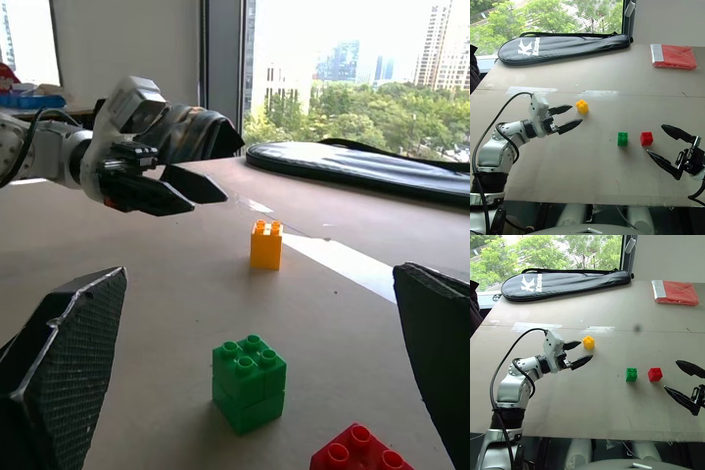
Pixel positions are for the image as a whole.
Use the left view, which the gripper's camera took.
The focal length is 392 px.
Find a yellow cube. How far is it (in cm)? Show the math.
Location: (266, 244)
Endpoints: (264, 269), (267, 224)
Size in the image = √((267 - 264)² + (269 - 224)²) = 45 px
Actual size ≈ 4.7 cm
Distance from the camera = focal length × actual size / size in the image = 392 × 4.7 / 45 = 40.9 cm
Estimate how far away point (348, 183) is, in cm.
70.3
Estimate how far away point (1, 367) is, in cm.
6.1
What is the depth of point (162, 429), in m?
0.219
